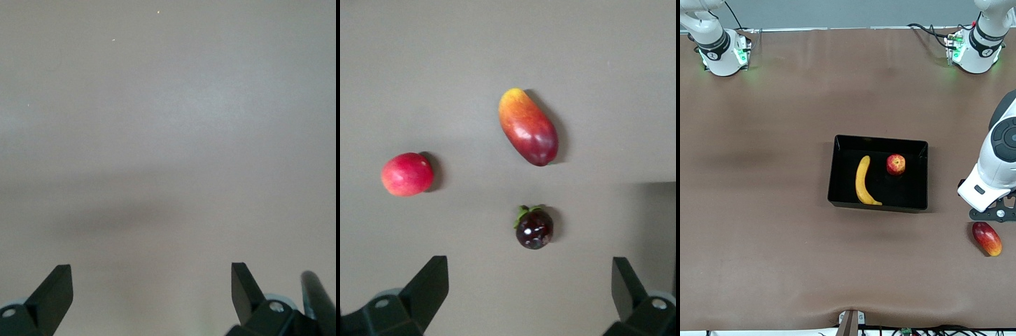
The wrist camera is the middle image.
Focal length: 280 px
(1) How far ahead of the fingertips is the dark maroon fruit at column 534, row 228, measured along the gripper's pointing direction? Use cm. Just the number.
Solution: 24.3
